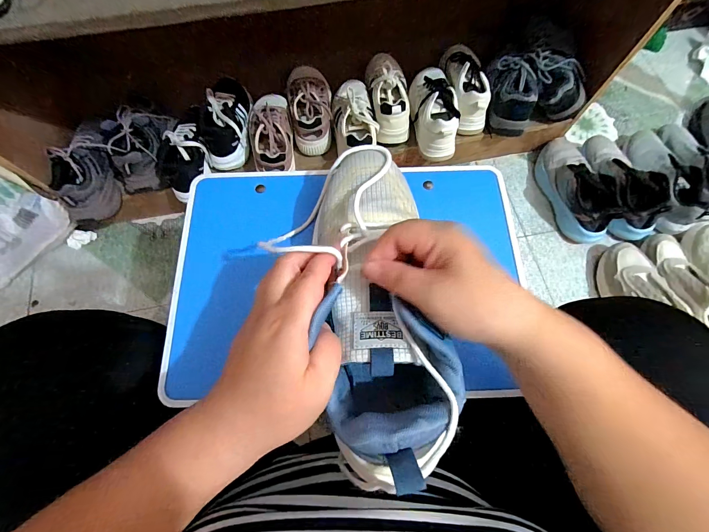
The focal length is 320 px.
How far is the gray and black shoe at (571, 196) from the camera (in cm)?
79.7
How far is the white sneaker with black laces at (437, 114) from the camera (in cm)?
74.7
